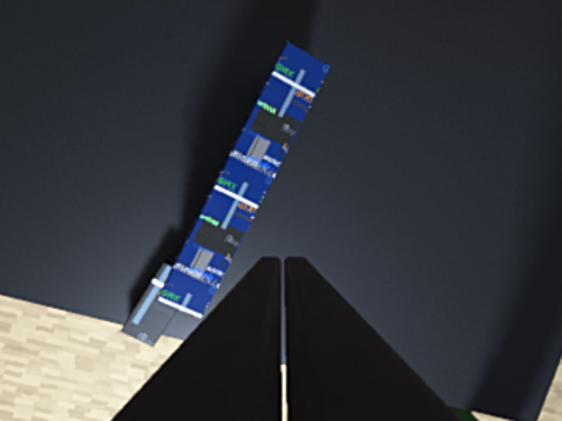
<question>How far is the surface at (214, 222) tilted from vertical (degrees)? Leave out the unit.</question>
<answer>90</answer>
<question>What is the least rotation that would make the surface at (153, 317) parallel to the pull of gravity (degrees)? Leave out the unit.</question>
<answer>90</answer>
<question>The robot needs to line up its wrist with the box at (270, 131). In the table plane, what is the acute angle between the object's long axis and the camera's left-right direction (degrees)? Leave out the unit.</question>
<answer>63</answer>
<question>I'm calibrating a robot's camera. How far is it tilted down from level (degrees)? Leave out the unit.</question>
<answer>78</answer>
